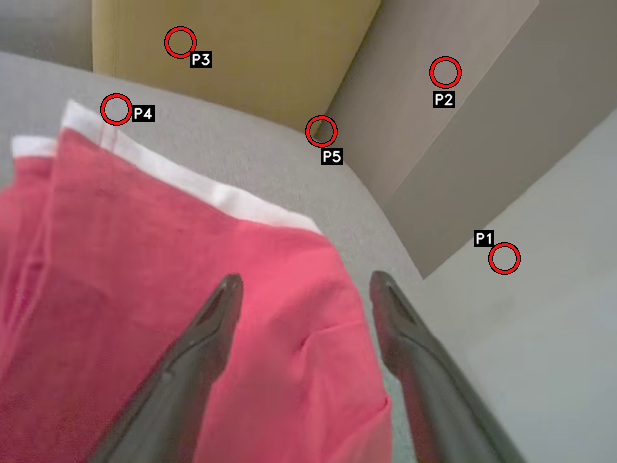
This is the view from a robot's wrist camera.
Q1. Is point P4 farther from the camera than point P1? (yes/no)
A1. no

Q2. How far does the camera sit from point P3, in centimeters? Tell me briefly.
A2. It's 35.0 cm away.

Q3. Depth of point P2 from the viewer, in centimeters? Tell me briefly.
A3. I'd estimate 35.5 cm.

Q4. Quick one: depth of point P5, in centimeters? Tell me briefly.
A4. Around 52.4 cm.

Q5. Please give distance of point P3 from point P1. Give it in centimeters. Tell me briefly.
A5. Around 55.0 cm, point to point.

